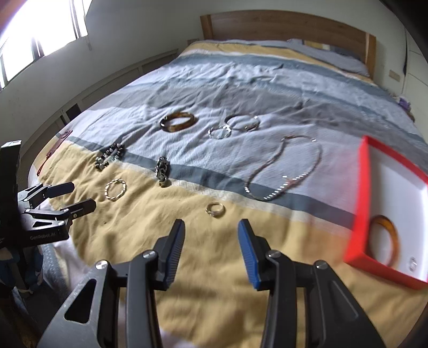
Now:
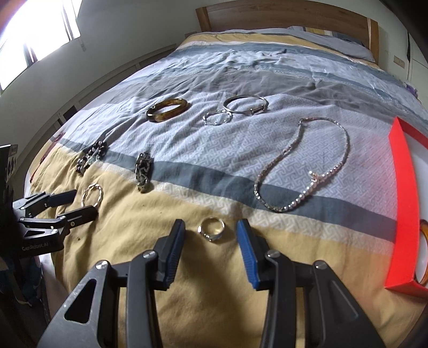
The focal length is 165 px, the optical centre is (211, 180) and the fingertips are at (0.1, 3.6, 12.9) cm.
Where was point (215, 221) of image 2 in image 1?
[217, 205]
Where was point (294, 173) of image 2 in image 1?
[273, 177]
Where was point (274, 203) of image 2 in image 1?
[258, 195]
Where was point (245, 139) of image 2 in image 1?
[240, 151]
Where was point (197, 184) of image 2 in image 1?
[205, 182]
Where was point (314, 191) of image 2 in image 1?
[287, 189]
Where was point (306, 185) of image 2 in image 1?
[281, 185]
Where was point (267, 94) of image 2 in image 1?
[260, 113]
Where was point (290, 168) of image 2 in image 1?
[271, 173]
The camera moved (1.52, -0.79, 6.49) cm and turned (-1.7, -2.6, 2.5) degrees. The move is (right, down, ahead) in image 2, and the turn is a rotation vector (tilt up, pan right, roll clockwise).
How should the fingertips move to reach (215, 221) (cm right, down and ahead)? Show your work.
In image 1: (217, 205)
Lens distortion: too large to triangulate
Depth ≈ 12.1 cm
Right of the camera = (x − centre x) × depth / focal length = (215 − 211) × 12.1 / 165 = 0.3 cm
Down from the camera = (y − centre y) × depth / focal length = (221 − 180) × 12.1 / 165 = 3.0 cm
From the fingertips = (right, down, depth) − fingertips = (0.3, 3.0, 12.1) − (0.1, 3.6, 12.9) = (0.2, -0.6, -0.8) cm
If I closed now, would that point be between the fingertips? yes
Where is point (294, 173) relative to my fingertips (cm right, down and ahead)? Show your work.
In image 1: (273, 177)
Lens distortion: too large to triangulate
Depth ≈ 13.5 cm
Right of the camera ≈ 7.5 cm
Down from the camera ≈ -0.6 cm
From the fingertips = (right, down, depth) − fingertips = (7.5, -0.6, 13.5) − (0.1, 3.6, 12.9) = (7.4, -4.2, 0.6) cm
If I closed now, would that point be between the fingertips? no
